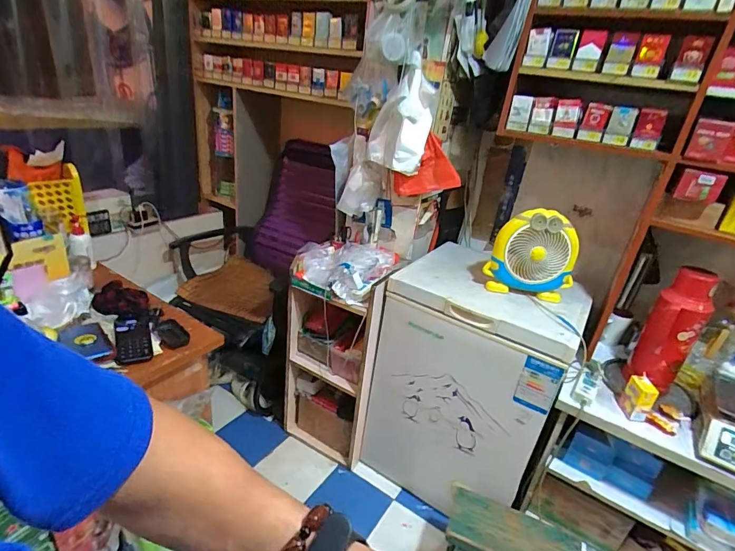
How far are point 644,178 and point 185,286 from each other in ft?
5.91

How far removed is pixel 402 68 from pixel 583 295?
89.1cm

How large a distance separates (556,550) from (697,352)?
2.386 ft

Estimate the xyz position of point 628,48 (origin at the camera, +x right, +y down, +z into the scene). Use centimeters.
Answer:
(66.8, -58.1, 104.6)

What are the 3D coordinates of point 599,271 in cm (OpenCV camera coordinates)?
(80.4, -1.4, 141.8)

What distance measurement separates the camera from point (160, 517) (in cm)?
29.2

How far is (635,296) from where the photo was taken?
1.35 m

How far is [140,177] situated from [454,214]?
1507mm

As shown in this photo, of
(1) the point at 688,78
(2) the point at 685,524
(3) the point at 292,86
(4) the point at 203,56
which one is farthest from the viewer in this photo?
(4) the point at 203,56

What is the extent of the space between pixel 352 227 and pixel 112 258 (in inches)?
42.05

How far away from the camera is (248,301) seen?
5.710 feet

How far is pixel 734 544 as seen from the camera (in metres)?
1.04

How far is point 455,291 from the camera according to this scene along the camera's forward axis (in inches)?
48.32

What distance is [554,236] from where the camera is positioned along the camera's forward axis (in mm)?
1175

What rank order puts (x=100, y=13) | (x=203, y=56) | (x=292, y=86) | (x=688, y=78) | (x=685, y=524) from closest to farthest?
(x=688, y=78) → (x=685, y=524) → (x=292, y=86) → (x=203, y=56) → (x=100, y=13)

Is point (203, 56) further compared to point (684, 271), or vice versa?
point (203, 56)

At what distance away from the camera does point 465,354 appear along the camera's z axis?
119.3 centimetres

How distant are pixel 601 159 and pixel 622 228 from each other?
249 millimetres

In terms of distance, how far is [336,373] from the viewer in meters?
1.47

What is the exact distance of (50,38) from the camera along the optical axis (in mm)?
1279

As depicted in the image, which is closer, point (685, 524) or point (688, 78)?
point (688, 78)

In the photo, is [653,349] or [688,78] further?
[653,349]

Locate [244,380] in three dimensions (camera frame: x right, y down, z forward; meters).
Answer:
(-0.557, 0.478, 1.861)
